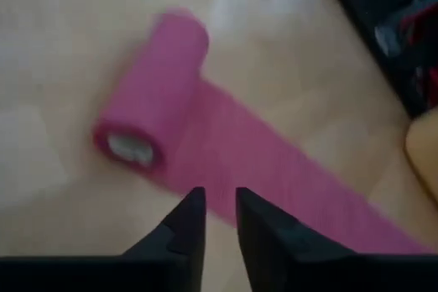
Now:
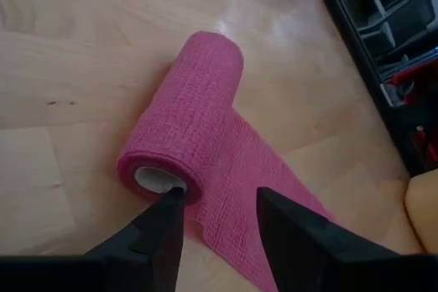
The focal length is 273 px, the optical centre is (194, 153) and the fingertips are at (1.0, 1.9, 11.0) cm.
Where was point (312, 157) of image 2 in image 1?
[295, 112]
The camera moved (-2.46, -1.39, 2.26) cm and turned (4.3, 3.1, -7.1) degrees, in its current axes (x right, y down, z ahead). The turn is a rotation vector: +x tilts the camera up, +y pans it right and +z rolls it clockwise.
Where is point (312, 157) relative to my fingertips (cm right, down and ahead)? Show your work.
Match in image 1: (295, 112)
Lens distortion: small
With the camera's turn undone = (295, 112) rotated by (-4.3, -3.1, 7.1) degrees = (281, 145)
Shift in x = 281 - 312 = -31 px
Pixels from centre = 281 - 194 = 87 px
Depth = (focal length * move right - pixels from centre * move ahead) / shift = (273 * (-2.46) - 87 * 2.26) / (-31) = (-671.58 - 196.62) / (-31) = -868.2 / (-31) = 28.0 cm
Right of the camera = (x - centre x) * depth / focal length = (312 - 194) * 28.0 / 273 = 12.1 cm
Down from the camera = (y - centre y) * depth / focal length = (157 - 153) * 28.0 / 273 = 0.4 cm
Offset = (right, down, depth) - fingertips = (12.1, 0.4, 28.0) - (1.0, 1.9, 11.0) = (11.1, -1.5, 17.0) cm
Is that point where the fingertips would close? no
